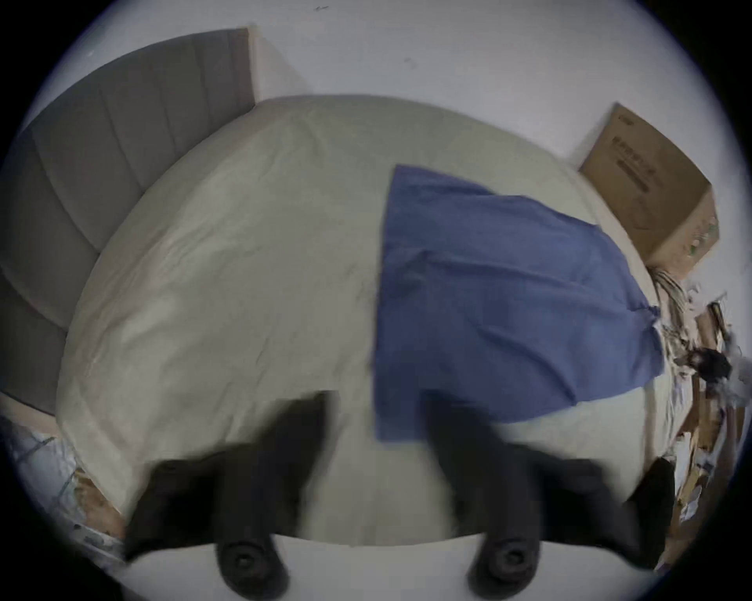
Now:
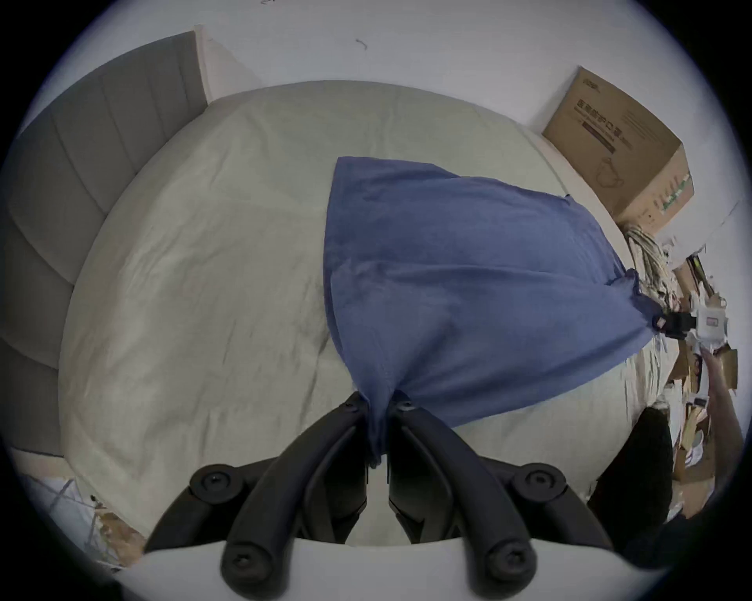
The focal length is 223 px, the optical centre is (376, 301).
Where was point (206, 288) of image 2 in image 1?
[247, 282]
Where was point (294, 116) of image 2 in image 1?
[343, 125]
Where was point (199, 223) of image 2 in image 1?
[244, 215]
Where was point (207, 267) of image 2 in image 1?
[250, 261]
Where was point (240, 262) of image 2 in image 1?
[286, 261]
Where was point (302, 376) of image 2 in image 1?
[345, 387]
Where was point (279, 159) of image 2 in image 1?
[330, 165]
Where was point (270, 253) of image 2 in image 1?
[320, 256]
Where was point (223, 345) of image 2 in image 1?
[259, 344]
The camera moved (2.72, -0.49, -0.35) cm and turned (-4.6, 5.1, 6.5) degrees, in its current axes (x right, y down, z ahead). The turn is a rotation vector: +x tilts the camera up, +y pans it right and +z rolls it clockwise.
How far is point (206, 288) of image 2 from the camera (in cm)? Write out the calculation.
Match in image 1: (247, 282)
Lens distortion: too large to triangulate
Estimated depth ≈ 17.9 cm
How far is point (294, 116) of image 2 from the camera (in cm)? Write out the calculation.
Match in image 1: (343, 125)
Lens distortion: too large to triangulate
Estimated depth ≈ 35.1 cm
